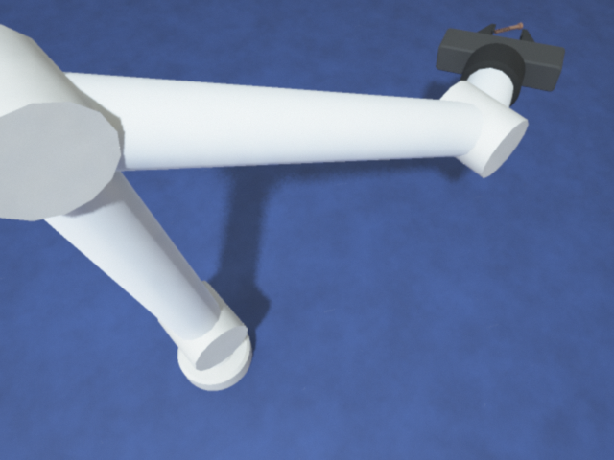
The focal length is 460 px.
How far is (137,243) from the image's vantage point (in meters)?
0.322

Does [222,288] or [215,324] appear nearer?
[215,324]

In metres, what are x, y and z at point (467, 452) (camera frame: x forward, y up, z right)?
(0.546, -0.270, 0.194)

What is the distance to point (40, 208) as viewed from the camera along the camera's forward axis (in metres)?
0.239

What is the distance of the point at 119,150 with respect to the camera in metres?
0.247

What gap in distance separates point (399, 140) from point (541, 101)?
702 mm

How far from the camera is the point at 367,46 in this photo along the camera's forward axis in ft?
3.262

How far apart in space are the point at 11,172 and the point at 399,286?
53.9cm

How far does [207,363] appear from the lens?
50.9cm

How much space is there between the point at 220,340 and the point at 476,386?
0.338m

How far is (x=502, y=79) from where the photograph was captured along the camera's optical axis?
0.461m

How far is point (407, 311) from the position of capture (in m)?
0.649

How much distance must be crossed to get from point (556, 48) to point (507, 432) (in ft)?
1.515

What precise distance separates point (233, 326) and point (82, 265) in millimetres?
317

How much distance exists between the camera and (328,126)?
318 millimetres

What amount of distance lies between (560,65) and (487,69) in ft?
0.284

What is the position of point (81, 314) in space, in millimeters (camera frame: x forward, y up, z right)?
(649, -114, -302)

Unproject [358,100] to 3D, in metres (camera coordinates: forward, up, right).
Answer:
(0.341, 0.096, 0.038)

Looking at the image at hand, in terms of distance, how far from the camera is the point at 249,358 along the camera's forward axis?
0.596 m
